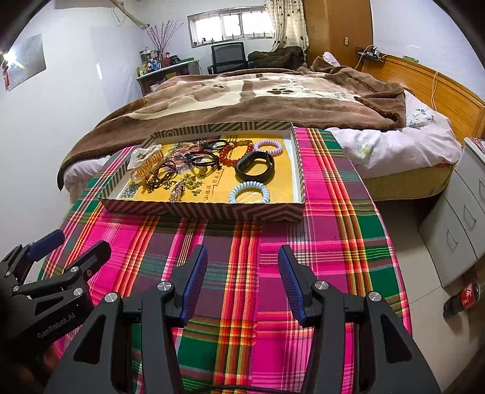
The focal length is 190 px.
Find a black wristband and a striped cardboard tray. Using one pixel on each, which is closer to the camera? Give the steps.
Black wristband: pixel (248, 159), depth ≈ 29.3 cm
Striped cardboard tray: pixel (223, 211), depth ≈ 22.1 cm
Compare the depths: 22.1 < 29.3
Answer: striped cardboard tray
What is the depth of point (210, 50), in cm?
187.4
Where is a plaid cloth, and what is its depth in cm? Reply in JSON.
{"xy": [243, 335], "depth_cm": 14.0}
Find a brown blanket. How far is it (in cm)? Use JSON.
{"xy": [341, 97], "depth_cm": 77.0}
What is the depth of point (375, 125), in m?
0.519
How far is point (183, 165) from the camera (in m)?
0.331
